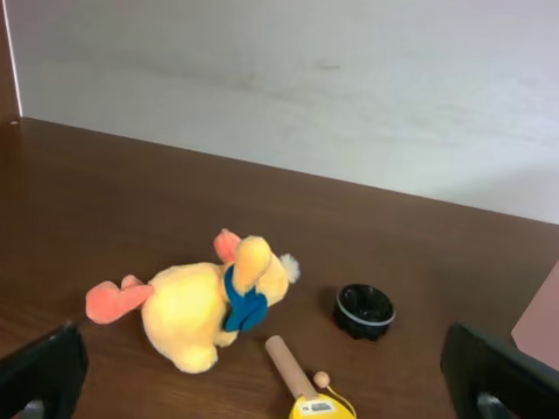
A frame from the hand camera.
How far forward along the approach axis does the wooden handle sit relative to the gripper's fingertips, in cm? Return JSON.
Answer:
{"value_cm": 12.7}
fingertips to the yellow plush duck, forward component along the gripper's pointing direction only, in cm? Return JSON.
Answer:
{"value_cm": 14.0}
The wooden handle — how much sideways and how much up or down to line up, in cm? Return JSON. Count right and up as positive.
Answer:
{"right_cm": 1.8, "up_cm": -15.6}
